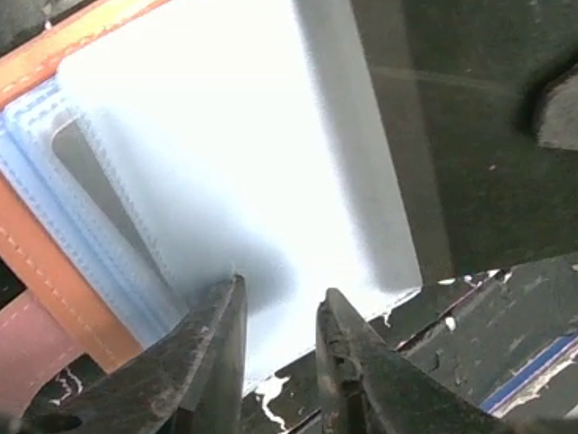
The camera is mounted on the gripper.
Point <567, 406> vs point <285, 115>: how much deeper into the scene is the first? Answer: Point <567, 406> is farther by 7.0 inches.
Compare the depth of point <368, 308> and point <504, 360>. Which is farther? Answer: Point <504, 360>, it's more distant.
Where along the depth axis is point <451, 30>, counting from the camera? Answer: Somewhere near 5.1 inches.
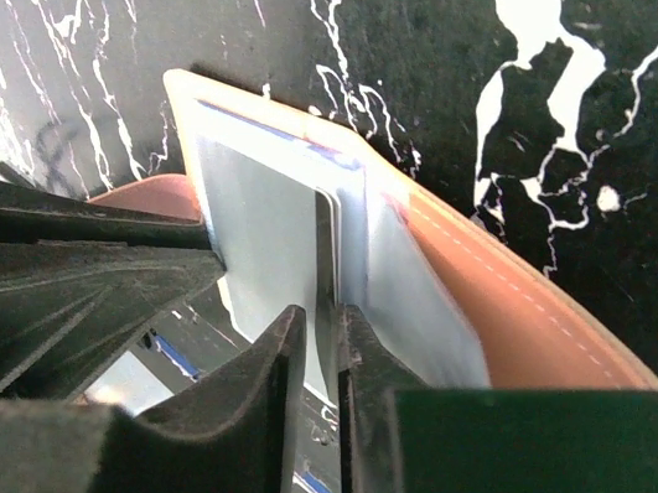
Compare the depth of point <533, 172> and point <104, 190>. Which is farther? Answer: Point <104, 190>, it's more distant.
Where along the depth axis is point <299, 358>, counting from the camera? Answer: Somewhere near 5.1 inches.
